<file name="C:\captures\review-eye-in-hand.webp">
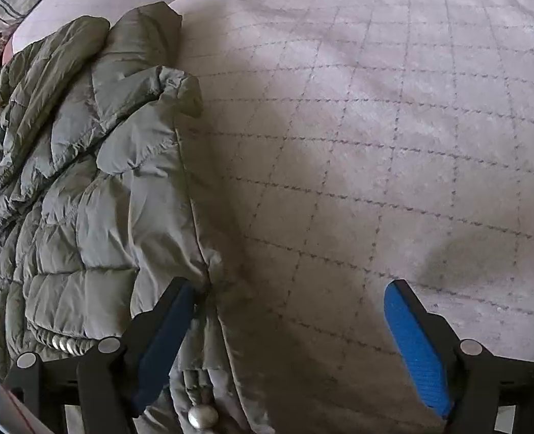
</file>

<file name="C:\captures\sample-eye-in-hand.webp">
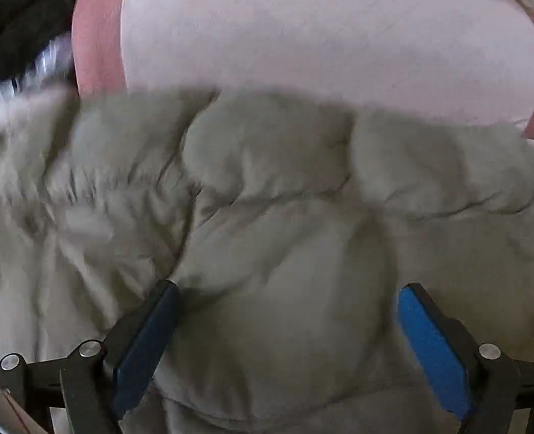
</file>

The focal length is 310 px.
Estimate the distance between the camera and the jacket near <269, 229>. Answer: The jacket near <269, 229> appears at a camera distance of 14.4 cm.
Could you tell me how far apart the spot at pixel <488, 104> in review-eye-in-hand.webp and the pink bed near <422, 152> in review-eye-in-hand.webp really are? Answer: The pink bed near <422, 152> in review-eye-in-hand.webp lies at a distance from the spot at pixel <488, 104> in review-eye-in-hand.webp of about 5.5 cm.
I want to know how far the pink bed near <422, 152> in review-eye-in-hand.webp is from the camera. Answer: Seen from the camera, the pink bed near <422, 152> in review-eye-in-hand.webp lies at a depth of 14.9 cm.
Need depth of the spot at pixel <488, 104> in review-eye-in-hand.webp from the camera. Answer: Looking through the camera, the spot at pixel <488, 104> in review-eye-in-hand.webp is about 13.9 cm away.
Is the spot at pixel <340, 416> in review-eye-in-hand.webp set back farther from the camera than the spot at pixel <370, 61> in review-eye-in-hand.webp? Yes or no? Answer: No
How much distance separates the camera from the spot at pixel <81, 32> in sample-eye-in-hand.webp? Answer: Measured from the camera, the spot at pixel <81, 32> in sample-eye-in-hand.webp is 30.1 cm away.
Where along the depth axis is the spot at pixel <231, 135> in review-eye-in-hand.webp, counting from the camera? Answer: Looking through the camera, the spot at pixel <231, 135> in review-eye-in-hand.webp is about 21.8 cm away.
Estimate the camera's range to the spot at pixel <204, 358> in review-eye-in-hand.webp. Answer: From the lens, the spot at pixel <204, 358> in review-eye-in-hand.webp is about 11.5 cm away.
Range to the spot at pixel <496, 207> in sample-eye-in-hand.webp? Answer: The spot at pixel <496, 207> in sample-eye-in-hand.webp lies at roughly 15.4 cm from the camera.
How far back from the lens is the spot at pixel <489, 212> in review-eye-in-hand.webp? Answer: The camera sees the spot at pixel <489, 212> in review-eye-in-hand.webp at a depth of 12.2 cm.
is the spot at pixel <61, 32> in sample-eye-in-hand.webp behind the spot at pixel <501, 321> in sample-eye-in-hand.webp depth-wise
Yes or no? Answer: Yes
